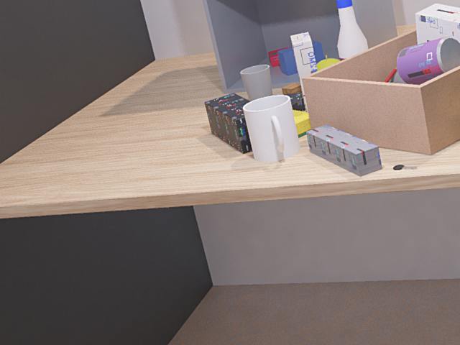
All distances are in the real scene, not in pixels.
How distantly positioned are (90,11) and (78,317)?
82.7cm

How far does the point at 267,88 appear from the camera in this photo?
207.3 centimetres

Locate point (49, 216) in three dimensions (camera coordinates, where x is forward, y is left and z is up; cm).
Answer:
(237.2, 44.6, -11.0)

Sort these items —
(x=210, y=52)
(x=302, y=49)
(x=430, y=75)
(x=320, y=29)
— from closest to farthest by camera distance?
(x=430, y=75)
(x=302, y=49)
(x=320, y=29)
(x=210, y=52)

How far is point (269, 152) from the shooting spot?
178.6 centimetres

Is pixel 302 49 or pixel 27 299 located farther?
pixel 27 299

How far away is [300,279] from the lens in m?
3.056

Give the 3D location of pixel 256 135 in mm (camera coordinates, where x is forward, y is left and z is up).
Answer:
(1785, -50, 69)

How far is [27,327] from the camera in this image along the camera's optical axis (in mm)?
2257

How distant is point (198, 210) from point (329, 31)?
85.9 cm

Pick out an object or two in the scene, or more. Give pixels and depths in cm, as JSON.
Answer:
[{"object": "can", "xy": [428, 60], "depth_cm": 174.0}, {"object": "mug", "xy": [272, 128], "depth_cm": 176.9}]

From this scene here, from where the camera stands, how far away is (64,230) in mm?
2424

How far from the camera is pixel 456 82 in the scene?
5.403 feet

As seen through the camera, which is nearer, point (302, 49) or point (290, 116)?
point (290, 116)

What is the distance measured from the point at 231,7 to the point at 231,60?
5.35 inches

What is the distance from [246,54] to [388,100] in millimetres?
845

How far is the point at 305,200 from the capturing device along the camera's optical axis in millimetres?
2939

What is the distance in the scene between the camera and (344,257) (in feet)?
9.734
